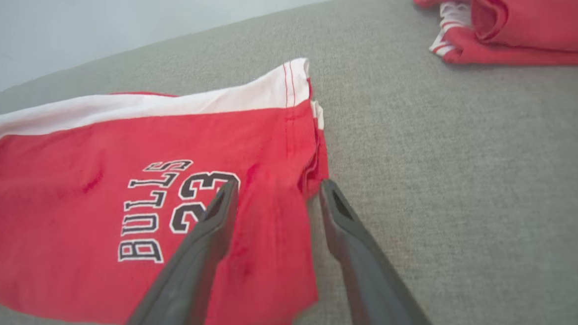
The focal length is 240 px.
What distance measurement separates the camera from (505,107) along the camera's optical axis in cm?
15.4

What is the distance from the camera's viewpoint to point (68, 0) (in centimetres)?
47.4

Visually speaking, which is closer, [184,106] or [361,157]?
[361,157]

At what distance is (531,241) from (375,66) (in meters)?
0.155

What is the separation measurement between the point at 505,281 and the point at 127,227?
186mm

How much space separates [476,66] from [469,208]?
0.120m

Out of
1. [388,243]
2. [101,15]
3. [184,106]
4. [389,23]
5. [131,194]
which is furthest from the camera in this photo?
[101,15]

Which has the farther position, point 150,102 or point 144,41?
point 144,41

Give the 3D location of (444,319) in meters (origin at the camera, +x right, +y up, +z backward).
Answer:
(0.066, -0.067, -0.097)

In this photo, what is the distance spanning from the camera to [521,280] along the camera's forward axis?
0.100 meters

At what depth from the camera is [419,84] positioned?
0.180 metres

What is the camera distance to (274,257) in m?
0.115

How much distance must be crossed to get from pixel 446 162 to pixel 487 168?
0.021m

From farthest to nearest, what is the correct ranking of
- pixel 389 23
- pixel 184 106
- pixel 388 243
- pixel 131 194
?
1. pixel 389 23
2. pixel 184 106
3. pixel 131 194
4. pixel 388 243

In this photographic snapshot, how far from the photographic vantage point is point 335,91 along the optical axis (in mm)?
193

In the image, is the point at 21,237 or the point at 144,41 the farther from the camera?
the point at 144,41

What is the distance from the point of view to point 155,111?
18.2cm

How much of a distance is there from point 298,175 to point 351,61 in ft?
0.425

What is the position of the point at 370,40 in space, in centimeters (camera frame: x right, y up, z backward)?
(7.5, 11.1, -23.0)

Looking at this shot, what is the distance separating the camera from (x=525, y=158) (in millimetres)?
132

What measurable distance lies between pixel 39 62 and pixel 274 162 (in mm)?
755

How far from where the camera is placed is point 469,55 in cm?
17.0

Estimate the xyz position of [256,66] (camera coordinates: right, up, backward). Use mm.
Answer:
(-31, 91, -238)
